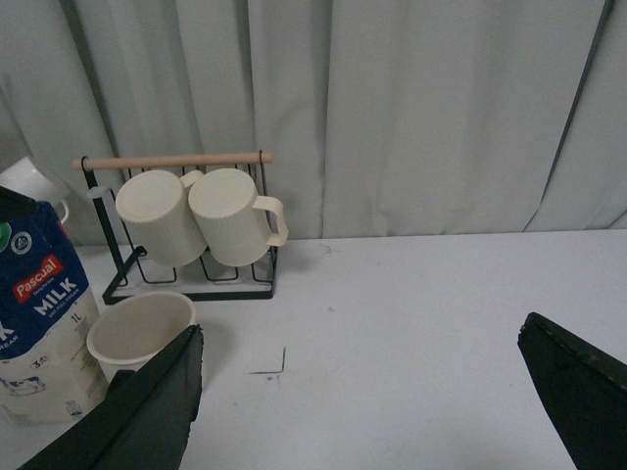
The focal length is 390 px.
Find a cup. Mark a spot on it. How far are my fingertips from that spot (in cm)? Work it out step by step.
Where the fingertips would meet: pixel (344, 327), depth ≈ 10.0 cm
Cup: pixel (227, 205), depth ≈ 41.6 cm
Ahead = object depth - fingertip depth = 41.6 - 10.0 = 31.6 cm
Right of the fingertips ≈ -10.0 cm
Down from the fingertips ≈ -5.9 cm
Distance = √(ahead² + right² + down²) = √(31.6² + (-10.0)² + (-5.9)²) = 33.7 cm
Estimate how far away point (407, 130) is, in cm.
52.3
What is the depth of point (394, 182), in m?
0.571
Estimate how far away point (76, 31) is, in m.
0.464
